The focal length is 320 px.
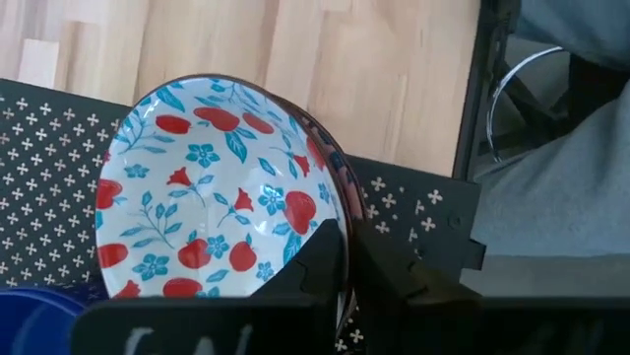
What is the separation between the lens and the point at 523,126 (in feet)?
3.275

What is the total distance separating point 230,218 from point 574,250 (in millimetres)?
506

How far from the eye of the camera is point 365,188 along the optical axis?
18.3 centimetres

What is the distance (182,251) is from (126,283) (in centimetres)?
2.5

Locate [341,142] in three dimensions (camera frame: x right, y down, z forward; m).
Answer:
(0.024, -0.038, 0.321)

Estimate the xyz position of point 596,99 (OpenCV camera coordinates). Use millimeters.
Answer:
(452, -132, 512)

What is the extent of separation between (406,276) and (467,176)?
0.922ft

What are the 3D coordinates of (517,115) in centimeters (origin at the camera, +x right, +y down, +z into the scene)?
(64.0, -20.7, 101.3)

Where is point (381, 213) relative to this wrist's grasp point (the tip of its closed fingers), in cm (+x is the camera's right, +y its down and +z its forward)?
(2.6, 0.0, 7.2)

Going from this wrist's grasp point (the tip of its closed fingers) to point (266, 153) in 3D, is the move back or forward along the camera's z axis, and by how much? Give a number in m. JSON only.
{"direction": "forward", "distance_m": 0.025}

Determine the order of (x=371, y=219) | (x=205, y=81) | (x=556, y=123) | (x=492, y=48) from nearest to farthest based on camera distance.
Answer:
(x=205, y=81) → (x=371, y=219) → (x=492, y=48) → (x=556, y=123)

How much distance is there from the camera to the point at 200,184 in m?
0.146

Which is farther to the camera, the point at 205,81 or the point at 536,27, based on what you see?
the point at 536,27

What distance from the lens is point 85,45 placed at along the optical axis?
334mm

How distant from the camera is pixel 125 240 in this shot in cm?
13.9

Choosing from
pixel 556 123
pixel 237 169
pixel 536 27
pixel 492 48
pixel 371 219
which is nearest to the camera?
pixel 237 169

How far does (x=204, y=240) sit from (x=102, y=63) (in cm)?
29.5

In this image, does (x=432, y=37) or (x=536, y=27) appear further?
(x=536, y=27)

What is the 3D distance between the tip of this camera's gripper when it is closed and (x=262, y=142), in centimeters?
5.3

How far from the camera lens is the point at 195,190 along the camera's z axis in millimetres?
146

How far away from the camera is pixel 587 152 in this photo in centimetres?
43.8

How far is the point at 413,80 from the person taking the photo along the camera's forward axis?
0.316 m

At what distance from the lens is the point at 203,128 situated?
131mm

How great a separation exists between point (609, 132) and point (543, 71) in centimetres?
72.4

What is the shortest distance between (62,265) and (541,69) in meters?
1.271

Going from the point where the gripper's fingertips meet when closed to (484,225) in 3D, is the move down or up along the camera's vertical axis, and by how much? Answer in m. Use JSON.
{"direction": "down", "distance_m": 0.046}

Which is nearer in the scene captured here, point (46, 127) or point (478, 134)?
point (46, 127)
